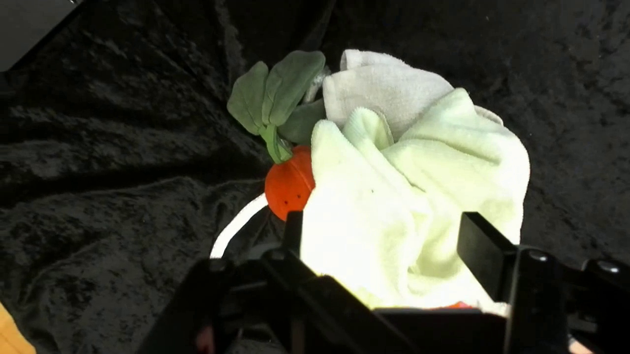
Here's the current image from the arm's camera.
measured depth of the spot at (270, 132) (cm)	31.8
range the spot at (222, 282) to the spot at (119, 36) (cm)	38.0
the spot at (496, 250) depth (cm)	14.4
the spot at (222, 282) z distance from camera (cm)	11.0
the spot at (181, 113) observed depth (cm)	40.3
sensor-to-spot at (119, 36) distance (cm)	38.8
